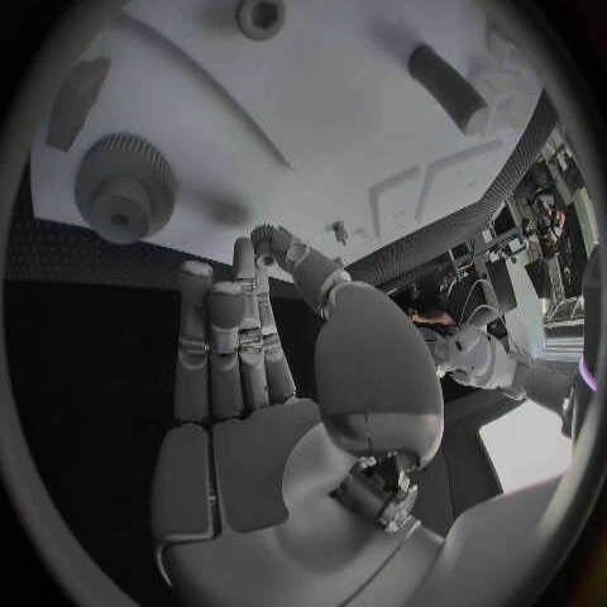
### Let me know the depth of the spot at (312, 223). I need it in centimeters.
16.2 centimeters

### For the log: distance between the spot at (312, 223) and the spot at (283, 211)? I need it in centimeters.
3.9 centimeters

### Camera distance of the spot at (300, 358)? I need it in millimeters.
814 millimeters

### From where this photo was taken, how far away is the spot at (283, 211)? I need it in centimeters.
13.4 centimeters

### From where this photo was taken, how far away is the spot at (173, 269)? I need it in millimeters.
148 millimeters

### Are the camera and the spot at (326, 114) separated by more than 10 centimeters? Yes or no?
No

